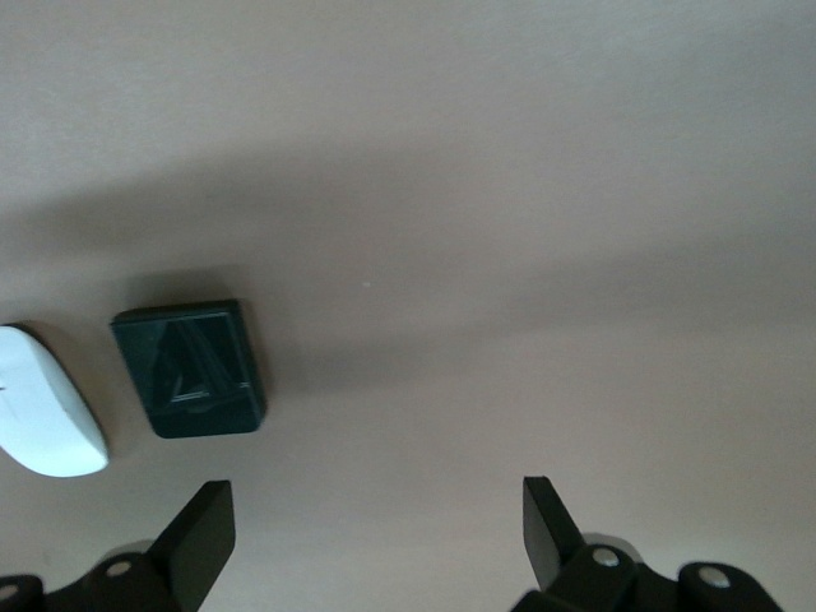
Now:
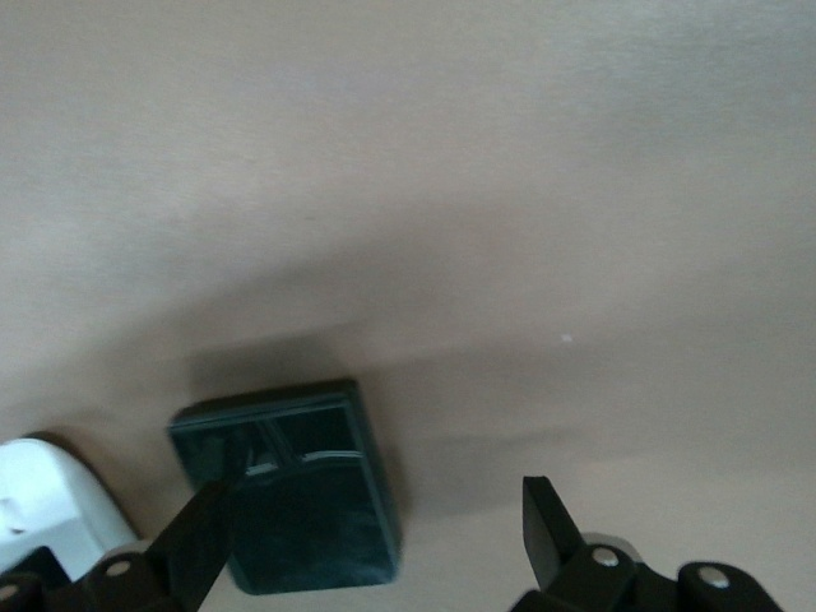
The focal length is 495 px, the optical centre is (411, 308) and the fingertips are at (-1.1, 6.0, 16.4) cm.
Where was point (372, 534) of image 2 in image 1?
[243, 398]
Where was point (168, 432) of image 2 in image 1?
[111, 327]
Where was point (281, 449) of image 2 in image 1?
[199, 346]
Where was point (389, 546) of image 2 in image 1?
[254, 406]
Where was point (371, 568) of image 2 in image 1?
[242, 420]
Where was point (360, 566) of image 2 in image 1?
[234, 419]
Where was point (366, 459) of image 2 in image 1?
[240, 351]
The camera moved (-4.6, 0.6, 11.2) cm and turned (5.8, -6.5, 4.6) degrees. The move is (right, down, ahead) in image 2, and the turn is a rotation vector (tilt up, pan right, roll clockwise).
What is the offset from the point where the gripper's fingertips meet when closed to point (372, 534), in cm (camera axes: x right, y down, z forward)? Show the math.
Same point in image 1: (243, 398)
Lens distortion: small
With the camera's turn undone = (243, 398) rotated by (-5.8, 6.5, -4.6) degrees = (310, 458)
Disparity in y = 458 - 534 = -76 px
Pixels from centre = 458 - 308 = 150 px
Depth = (focal length × move down - pixels from centre × move ahead) / disparity = (495 × 0.6 - 150 × 11.2) / (-76) = (297 - 1680) / (-76) = -1383 / (-76) = 18.2 cm
Right of the camera = (x - centre x) × depth / focal length = (372 - 411) × 18.2 / 495 = -1.4 cm
Down from the camera = (y - centre y) × depth / focal length = (534 - 308) × 18.2 / 495 = 8.3 cm
Offset = (right, down, depth) - fingertips = (-1.4, 8.3, 18.2) - (-1.1, 6.0, 16.4) = (-0.3, 2.3, 1.8) cm
Between the fingers? no
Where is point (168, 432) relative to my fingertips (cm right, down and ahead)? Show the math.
Same point in image 1: (111, 327)
Lens distortion: small
With the camera's turn undone = (111, 327) rotated by (-5.8, 6.5, -4.6) degrees = (185, 396)
Disparity in y = 396 - 432 = -36 px
Pixels from centre = 396 - 308 = 88 px
Depth = (focal length × move down - pixels from centre × move ahead) / disparity = (495 × 0.6 - 88 × 11.2) / (-36) = (297 - 985.6) / (-36) = -688.6 / (-36) = 19.1 cm
Right of the camera = (x - centre x) × depth / focal length = (168 - 411) × 19.1 / 495 = -9.4 cm
Down from the camera = (y - centre y) × depth / focal length = (432 - 308) × 19.1 / 495 = 4.8 cm
Offset = (right, down, depth) - fingertips = (-9.4, 4.8, 19.1) - (-1.1, 6.0, 16.4) = (-8.3, -1.2, 2.7) cm
Between the fingers? no
